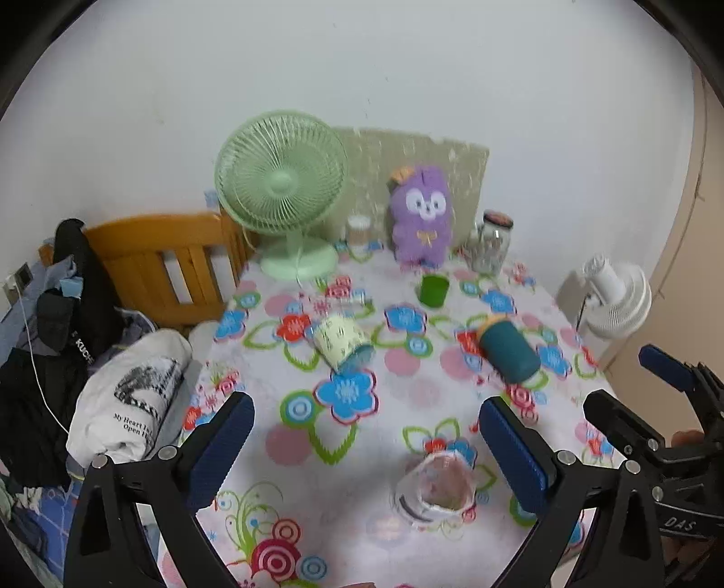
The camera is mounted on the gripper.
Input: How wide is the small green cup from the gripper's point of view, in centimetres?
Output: Around 5.0 cm
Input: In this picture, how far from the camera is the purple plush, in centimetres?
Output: Around 55.5 cm
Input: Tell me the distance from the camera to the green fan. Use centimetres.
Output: Around 36.5 cm
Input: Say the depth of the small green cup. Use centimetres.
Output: Around 47.7 cm
